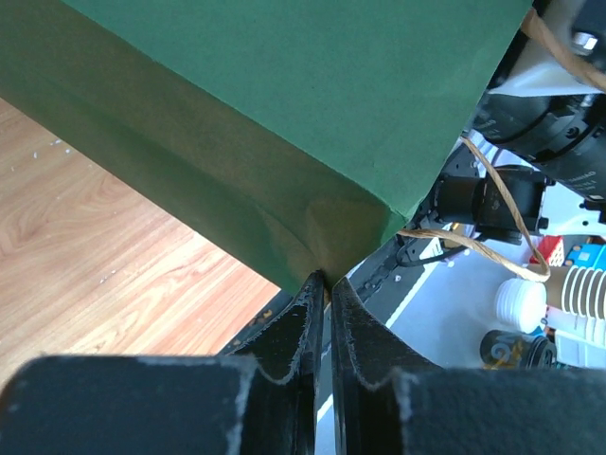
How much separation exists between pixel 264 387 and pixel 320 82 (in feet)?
0.303

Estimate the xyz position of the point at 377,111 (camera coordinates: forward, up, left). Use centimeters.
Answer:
(11.3, 3.2, -2.1)

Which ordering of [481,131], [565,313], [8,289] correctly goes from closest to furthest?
[481,131]
[8,289]
[565,313]

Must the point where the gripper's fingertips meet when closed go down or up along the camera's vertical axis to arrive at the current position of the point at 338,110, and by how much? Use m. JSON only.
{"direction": "up", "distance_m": 0.051}

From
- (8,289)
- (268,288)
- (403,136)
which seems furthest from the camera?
(268,288)

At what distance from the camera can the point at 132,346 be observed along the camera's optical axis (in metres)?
0.322

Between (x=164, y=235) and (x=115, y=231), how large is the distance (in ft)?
0.118

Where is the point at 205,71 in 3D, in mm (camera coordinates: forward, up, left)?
(112, 42, 26)

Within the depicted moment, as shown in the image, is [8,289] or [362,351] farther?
[8,289]

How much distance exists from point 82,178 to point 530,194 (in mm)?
420

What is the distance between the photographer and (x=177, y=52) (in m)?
0.113

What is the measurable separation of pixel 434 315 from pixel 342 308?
0.538 metres

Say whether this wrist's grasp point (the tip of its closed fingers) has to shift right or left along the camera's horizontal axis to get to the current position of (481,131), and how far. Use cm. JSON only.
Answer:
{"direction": "right", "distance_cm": 7.6}

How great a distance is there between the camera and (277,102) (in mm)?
110

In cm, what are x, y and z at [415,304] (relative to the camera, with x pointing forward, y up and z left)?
(56.1, -10.8, -15.7)

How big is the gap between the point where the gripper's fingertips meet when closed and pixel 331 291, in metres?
0.020

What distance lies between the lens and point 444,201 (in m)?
0.523

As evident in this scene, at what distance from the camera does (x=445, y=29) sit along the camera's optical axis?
0.393 feet

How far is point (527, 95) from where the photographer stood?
0.138m

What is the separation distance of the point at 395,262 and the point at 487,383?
491mm

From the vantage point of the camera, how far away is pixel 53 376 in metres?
0.034

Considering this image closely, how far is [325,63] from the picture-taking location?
11.5 centimetres

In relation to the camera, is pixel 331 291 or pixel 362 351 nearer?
pixel 362 351

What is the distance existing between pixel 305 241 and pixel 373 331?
48 mm

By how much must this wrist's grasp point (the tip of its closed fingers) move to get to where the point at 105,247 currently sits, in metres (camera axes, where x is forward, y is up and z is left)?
(0.152, 0.004, 0.149)

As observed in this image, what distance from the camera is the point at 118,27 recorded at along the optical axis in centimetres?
11.5

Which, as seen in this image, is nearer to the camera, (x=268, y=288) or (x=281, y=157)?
(x=281, y=157)
